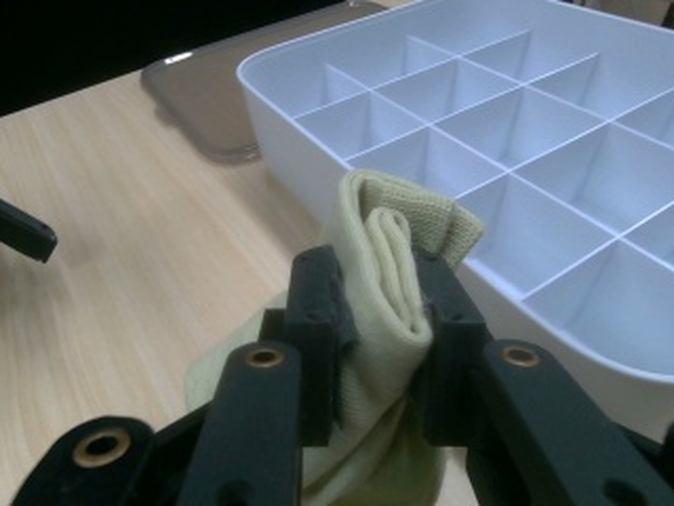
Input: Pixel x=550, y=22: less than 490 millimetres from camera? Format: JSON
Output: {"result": true}
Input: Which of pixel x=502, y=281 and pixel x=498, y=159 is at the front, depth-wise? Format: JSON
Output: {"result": "pixel x=502, y=281"}
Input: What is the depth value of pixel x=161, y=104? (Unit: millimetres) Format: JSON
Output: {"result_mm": 440}
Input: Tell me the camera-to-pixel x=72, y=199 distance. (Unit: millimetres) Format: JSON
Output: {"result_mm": 344}
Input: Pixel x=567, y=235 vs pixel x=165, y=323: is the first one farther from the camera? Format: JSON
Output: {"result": false}
